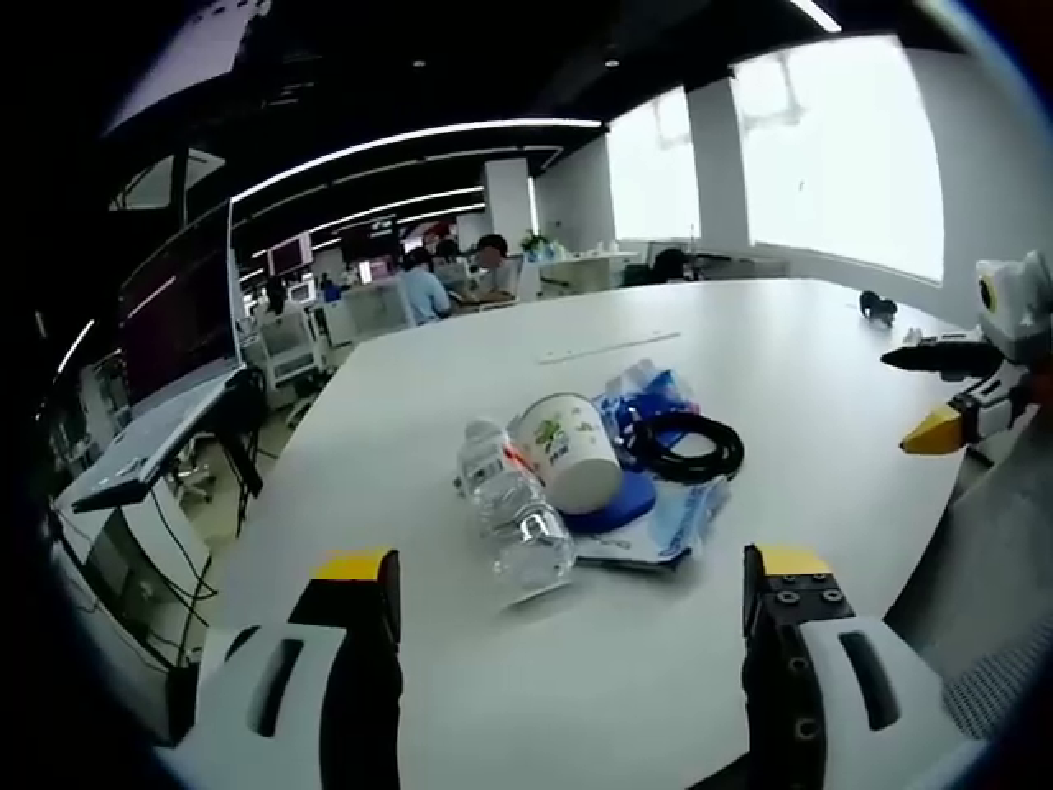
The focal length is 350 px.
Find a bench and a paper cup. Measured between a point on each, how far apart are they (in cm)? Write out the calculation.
Bench: at (774, 379), depth ≈ 44.7 cm
Paper cup: at (568, 450), depth ≈ 24.0 cm
Gap in the image plane ≈ 32.0 cm
Depth gap = 44.7 - 24.0 = 20.7 cm
Straight-line distance = √(gap in the image plane² + depth gap²) = √(32.0² + 20.7²) = 38.1 cm
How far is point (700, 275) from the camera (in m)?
2.62
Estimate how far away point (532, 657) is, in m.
0.16
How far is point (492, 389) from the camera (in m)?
0.52
